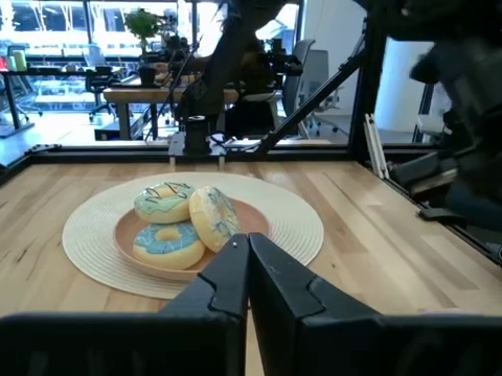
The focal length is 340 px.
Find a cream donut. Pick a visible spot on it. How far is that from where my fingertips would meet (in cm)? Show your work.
Where the fingertips would meet: at (250, 250), depth ≈ 11.0 cm
Cream donut: at (161, 202), depth ≈ 40.5 cm
Ahead = object depth - fingertip depth = 40.5 - 11.0 = 29.5 cm
Right of the fingertips ≈ -7.8 cm
Down from the fingertips ≈ -0.6 cm
Straight-line distance = √(ahead² + right² + down²) = √(29.5² + (-7.8)² + (-0.6)²) = 30.5 cm
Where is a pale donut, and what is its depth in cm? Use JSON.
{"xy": [210, 207], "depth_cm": 37.1}
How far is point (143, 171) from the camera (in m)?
0.704
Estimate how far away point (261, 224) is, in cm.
44.6
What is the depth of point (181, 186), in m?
0.446
